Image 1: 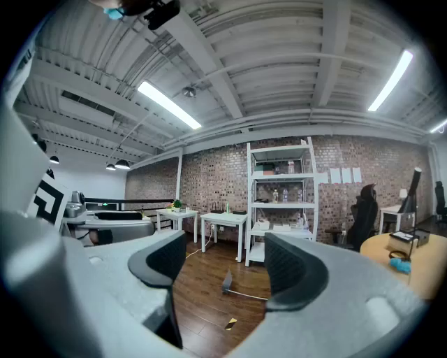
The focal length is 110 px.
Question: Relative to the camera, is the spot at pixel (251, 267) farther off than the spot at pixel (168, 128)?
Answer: no

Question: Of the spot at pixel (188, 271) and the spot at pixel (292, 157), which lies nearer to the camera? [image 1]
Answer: the spot at pixel (188, 271)

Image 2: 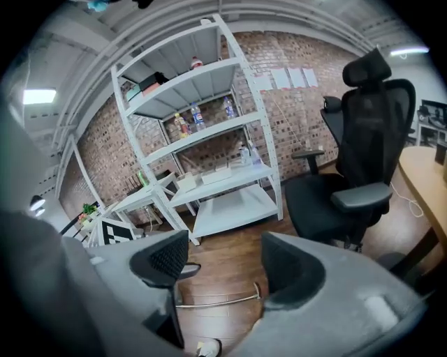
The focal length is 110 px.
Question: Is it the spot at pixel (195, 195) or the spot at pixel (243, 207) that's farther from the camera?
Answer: the spot at pixel (243, 207)

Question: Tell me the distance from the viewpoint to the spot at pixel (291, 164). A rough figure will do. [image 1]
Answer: 1.5 m

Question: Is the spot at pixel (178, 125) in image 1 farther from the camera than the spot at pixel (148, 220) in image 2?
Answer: yes

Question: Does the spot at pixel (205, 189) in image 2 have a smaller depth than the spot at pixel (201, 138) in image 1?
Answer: yes

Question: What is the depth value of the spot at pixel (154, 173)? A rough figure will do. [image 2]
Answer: 1.4 m

